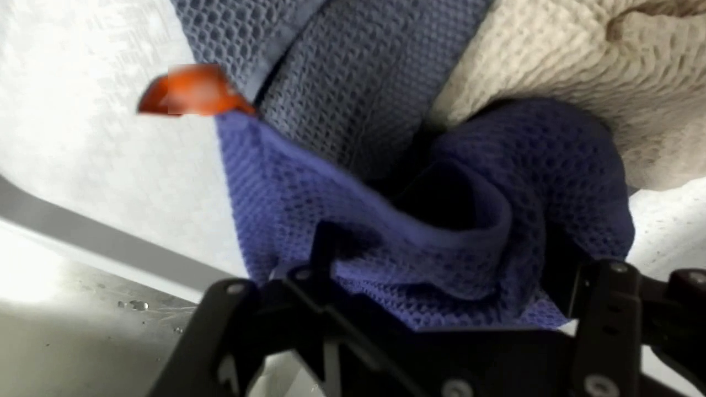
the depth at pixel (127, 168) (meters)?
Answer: 0.207
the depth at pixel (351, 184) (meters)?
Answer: 0.124
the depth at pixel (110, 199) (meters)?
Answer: 0.220
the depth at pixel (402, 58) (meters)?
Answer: 0.135
